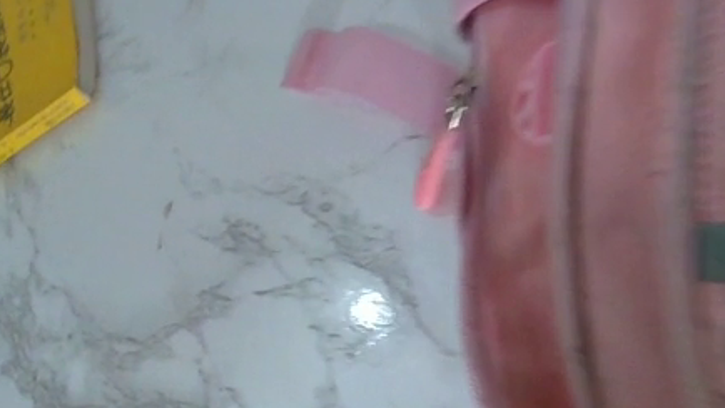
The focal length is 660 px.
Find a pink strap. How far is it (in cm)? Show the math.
Location: (365, 76)
Edge pixels: (363, 101), (385, 36)
Span in the image = sqrt((385 - 363)^2 + (101 - 36)^2) = 69 px
Real span ≈ 2.5 cm
Depth = focal length * real span / span in the image = 660 * 2.5 / 69 = 23.9 cm
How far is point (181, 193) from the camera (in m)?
0.282
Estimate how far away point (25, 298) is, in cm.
32.2
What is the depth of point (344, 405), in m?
0.216
